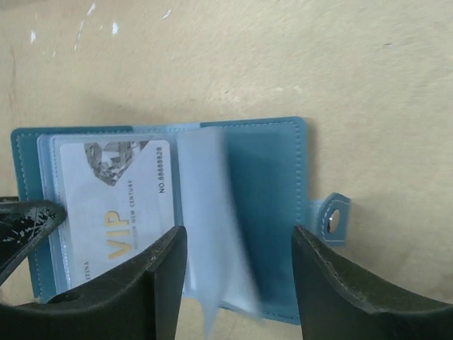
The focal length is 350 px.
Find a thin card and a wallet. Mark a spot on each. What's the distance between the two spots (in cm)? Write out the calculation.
Thin card: pixel (117, 172), depth ~ 17.8 cm
Wallet: pixel (213, 176), depth ~ 17.4 cm
Gap across the image ~ 5.0 cm
Depth gap = 17.8 - 17.4 = 0.4 cm
Distance = sqrt(gap across the image**2 + depth gap**2) = sqrt(5.0**2 + 0.4**2) = 5.0 cm
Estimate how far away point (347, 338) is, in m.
0.07
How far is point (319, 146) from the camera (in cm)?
16.7
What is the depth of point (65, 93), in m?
0.23
